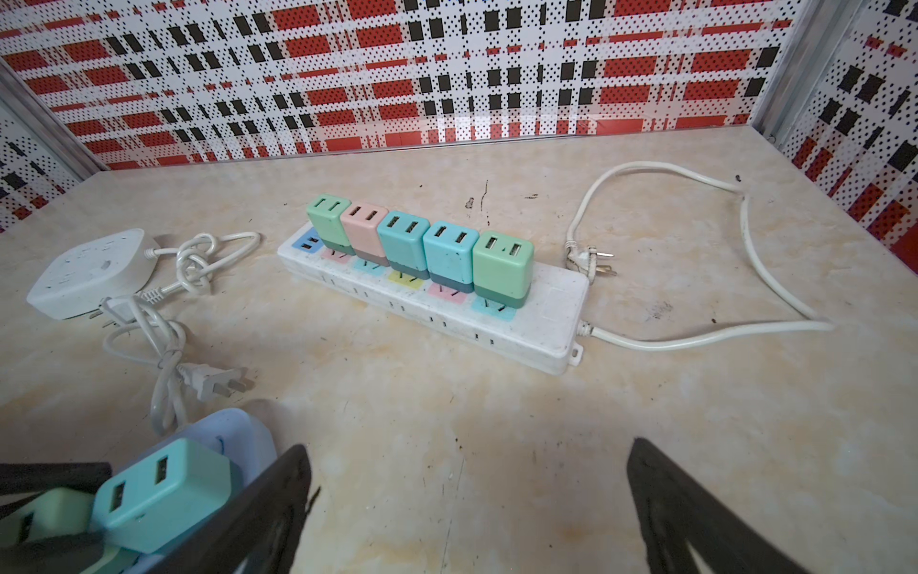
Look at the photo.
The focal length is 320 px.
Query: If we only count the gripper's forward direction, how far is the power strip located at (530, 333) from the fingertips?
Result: 131 millimetres
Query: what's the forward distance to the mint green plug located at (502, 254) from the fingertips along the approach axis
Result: 145 millimetres
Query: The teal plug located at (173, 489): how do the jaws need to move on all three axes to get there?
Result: 134 millimetres left, 57 millimetres down, 29 millimetres forward
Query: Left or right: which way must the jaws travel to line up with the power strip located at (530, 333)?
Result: right
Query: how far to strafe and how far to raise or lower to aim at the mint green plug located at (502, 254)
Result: 26 millimetres right, 5 millimetres up
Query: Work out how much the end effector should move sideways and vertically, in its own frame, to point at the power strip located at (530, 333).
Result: 48 millimetres right, 47 millimetres down
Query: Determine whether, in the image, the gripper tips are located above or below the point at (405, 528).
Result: above
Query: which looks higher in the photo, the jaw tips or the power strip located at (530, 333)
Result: the power strip located at (530, 333)
